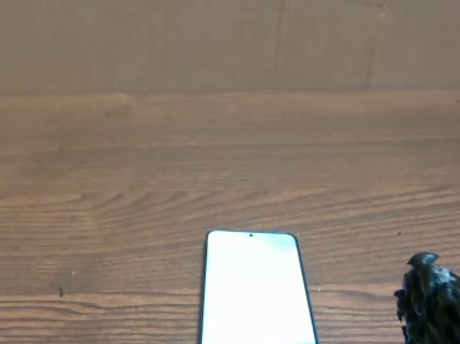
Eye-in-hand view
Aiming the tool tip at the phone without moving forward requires 2.0 inches right and 6.0 inches down.
